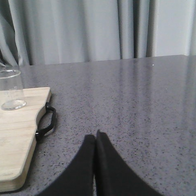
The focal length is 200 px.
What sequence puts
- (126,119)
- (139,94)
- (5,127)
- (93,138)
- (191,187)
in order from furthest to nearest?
(139,94), (126,119), (5,127), (191,187), (93,138)

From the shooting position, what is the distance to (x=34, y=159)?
0.26 meters

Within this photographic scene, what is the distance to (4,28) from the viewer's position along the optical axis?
27.02 inches

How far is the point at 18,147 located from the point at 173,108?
266 mm

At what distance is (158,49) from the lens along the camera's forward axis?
2.493ft

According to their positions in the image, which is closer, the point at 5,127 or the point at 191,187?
the point at 191,187

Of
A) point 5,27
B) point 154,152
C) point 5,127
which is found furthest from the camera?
point 5,27

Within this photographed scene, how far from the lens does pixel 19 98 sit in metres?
0.37

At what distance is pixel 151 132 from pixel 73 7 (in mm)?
560

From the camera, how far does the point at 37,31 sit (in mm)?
724

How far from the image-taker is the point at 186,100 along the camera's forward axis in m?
0.40

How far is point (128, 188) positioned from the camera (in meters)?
0.07

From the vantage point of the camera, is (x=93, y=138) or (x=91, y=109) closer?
(x=93, y=138)

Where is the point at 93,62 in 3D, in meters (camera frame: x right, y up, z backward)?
(-0.018, 0.136, -0.750)

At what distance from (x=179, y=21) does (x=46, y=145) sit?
668 millimetres

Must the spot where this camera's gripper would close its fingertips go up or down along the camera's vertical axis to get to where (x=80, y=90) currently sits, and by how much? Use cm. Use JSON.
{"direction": "up", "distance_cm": 4.7}

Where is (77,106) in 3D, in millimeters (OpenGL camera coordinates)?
(-42, -16, -396)

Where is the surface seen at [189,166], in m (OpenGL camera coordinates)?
(0.104, -0.077, -0.232)

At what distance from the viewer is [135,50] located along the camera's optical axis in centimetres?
77.6

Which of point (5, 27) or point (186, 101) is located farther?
point (5, 27)

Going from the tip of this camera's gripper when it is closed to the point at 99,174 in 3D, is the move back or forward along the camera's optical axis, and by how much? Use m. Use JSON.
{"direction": "back", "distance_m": 0.029}

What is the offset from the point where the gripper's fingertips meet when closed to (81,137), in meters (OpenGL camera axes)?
(-0.025, -0.028, -0.178)

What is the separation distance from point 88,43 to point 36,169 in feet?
1.92

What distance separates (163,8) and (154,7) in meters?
0.03

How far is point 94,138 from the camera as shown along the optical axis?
10.5 centimetres

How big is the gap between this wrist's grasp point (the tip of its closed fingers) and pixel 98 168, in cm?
2.8

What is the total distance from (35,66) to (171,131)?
572 mm
